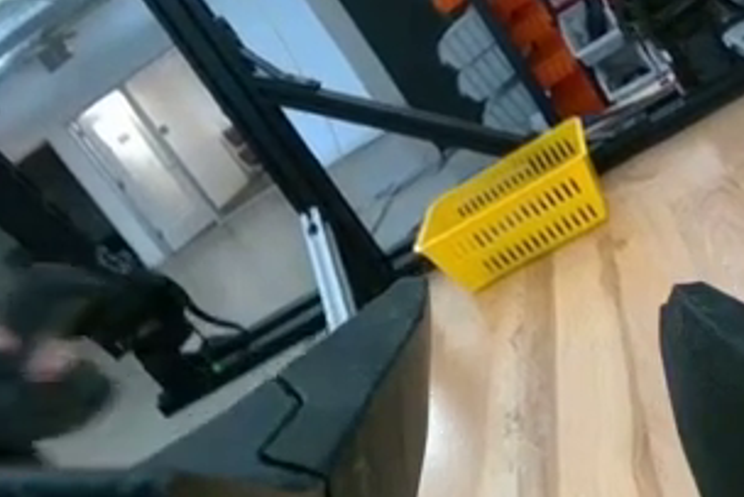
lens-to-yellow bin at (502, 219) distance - 23.9 inches
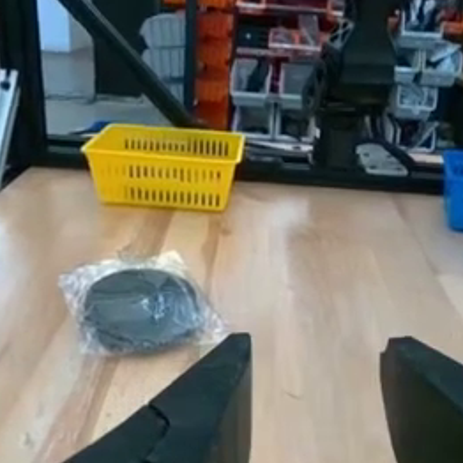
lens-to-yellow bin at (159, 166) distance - 22.0 inches
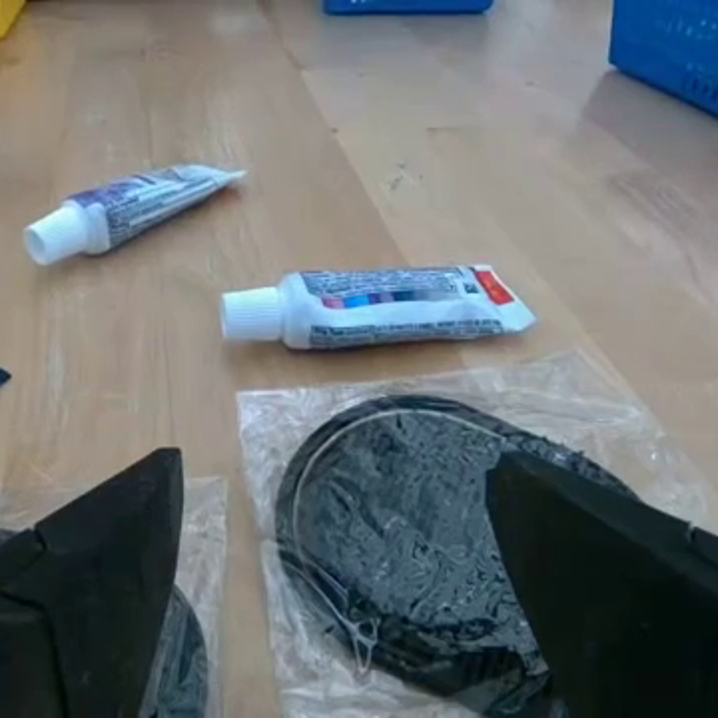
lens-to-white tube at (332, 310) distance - 8.0 inches
